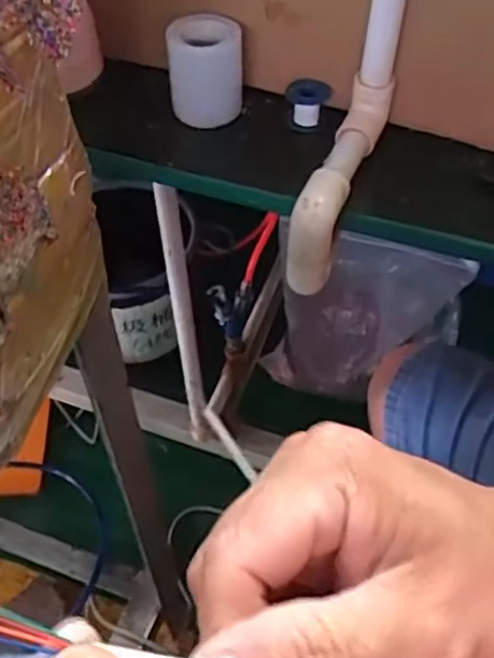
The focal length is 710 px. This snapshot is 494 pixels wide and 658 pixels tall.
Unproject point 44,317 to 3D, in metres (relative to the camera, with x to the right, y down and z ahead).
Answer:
(-0.104, -0.006, 0.369)

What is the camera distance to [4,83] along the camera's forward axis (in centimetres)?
29.8

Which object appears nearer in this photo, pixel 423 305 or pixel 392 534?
pixel 392 534

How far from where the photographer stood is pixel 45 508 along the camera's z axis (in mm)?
1071

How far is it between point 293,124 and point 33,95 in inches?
8.77

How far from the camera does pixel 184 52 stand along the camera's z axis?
1.466 feet

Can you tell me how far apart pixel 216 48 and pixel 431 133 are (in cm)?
15.9

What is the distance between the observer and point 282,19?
0.46 meters

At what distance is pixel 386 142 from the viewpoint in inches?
19.32

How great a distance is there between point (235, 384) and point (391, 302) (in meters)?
0.25

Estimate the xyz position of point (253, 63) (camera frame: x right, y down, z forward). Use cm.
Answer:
(0.5, -19.0, 49.7)

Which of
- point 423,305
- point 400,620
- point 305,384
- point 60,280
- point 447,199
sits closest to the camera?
point 400,620

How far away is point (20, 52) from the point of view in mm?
300

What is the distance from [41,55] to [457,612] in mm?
267

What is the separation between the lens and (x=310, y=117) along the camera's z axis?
48.0cm

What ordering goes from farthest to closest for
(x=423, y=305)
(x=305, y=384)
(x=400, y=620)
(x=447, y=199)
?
(x=305, y=384) > (x=423, y=305) > (x=447, y=199) > (x=400, y=620)

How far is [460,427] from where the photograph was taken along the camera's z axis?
1.854 feet

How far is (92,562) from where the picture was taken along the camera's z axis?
0.89 meters

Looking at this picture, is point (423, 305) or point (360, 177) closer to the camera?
point (360, 177)

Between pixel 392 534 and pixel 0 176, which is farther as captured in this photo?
pixel 0 176

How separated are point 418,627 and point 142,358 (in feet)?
3.16

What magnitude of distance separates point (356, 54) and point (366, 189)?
0.301ft

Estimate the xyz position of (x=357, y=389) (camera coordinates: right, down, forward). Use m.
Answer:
(0.165, 0.089, 1.077)
